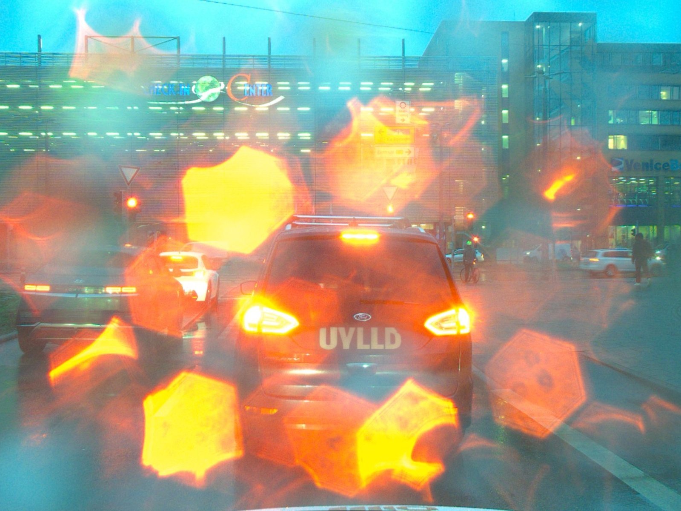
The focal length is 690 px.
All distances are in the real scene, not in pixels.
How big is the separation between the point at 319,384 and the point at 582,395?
4.25 meters

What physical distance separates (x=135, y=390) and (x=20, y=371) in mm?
1524

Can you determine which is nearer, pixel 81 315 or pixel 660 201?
pixel 81 315

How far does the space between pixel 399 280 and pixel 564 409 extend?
3195 millimetres

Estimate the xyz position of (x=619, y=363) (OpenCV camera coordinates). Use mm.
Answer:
(3774, 1390, 9284)

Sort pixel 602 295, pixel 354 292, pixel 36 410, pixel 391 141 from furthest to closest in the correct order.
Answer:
pixel 391 141 → pixel 602 295 → pixel 36 410 → pixel 354 292

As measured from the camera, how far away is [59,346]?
960cm

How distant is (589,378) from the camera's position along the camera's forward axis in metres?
8.47

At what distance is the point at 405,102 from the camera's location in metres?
27.1

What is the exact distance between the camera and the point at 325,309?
4683mm

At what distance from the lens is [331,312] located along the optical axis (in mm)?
4752

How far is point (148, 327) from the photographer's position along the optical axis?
10004mm

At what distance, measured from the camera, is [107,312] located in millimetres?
9770

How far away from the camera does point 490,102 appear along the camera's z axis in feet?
86.9

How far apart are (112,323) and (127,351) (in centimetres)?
45

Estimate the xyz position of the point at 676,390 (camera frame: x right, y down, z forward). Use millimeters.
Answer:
(3750, 1438, 7644)

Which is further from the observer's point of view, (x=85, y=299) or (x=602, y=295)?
(x=602, y=295)

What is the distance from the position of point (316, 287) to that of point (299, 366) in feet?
1.69

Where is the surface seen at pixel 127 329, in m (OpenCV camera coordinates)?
(-3.04, 1.01, 9.82)

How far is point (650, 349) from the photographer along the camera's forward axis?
9.87m

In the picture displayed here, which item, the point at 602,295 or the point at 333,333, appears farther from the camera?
the point at 602,295

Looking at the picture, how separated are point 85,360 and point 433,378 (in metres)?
6.50

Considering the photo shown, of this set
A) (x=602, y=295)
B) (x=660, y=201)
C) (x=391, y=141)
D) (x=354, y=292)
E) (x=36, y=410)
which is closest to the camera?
(x=354, y=292)
